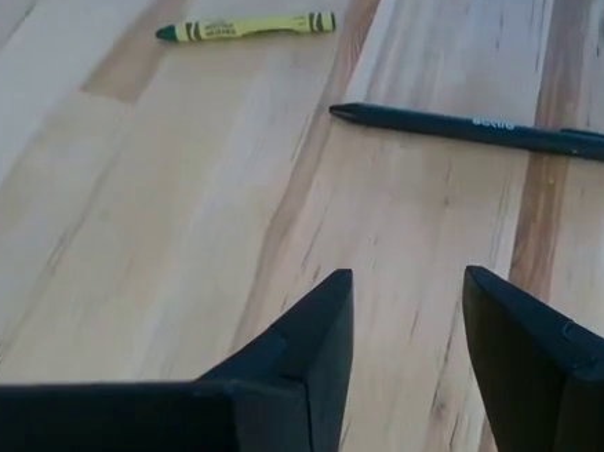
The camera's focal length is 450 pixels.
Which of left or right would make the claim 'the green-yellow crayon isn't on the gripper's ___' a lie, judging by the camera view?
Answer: left
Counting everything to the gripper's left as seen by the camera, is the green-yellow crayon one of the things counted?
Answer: yes
